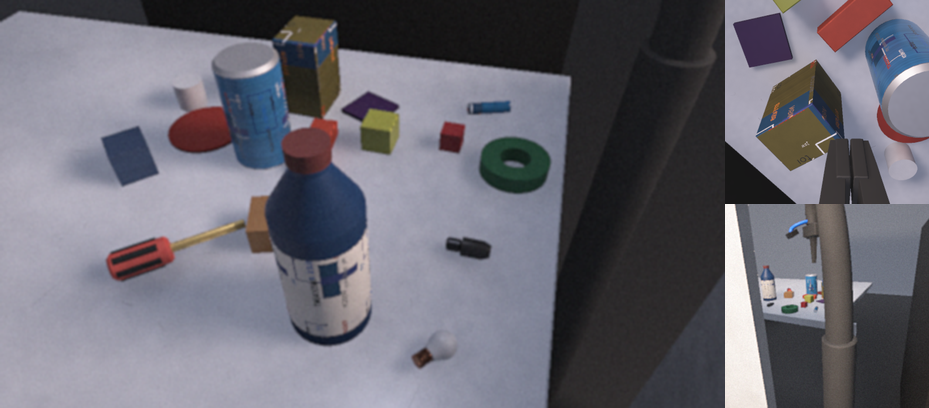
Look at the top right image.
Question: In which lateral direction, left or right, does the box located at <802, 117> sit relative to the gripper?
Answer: Going by the photo, left.

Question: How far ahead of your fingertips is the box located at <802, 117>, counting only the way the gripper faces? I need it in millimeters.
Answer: About 88 mm.

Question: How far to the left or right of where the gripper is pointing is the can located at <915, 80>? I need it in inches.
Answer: Just about 2.0 in right.

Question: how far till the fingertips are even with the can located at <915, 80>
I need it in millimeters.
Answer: Looks like 65 mm.

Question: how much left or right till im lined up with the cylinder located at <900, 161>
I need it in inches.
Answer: Looks like 3.1 in right.

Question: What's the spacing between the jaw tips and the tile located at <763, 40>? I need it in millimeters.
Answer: About 197 mm straight-line.

